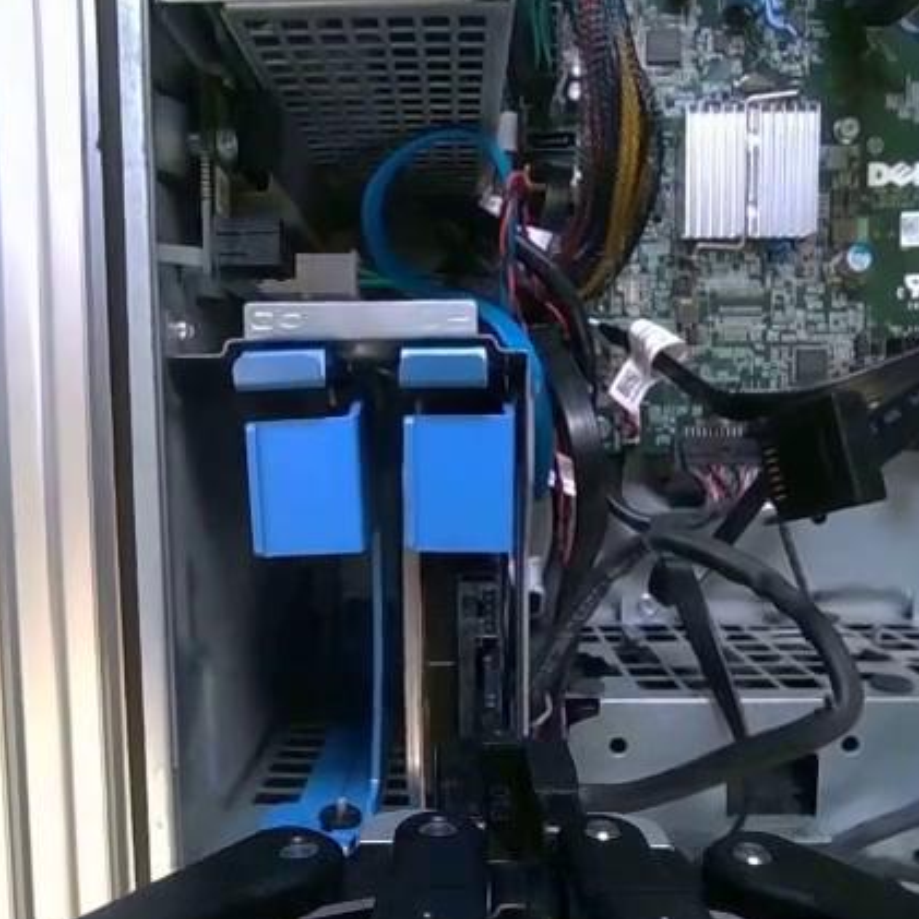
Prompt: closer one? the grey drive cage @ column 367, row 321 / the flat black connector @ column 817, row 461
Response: the flat black connector

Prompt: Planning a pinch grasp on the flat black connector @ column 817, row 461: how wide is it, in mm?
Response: 14 mm

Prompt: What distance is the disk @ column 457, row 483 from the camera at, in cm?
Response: 16.3 cm

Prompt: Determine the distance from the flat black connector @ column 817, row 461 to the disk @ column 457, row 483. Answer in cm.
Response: 7.2 cm

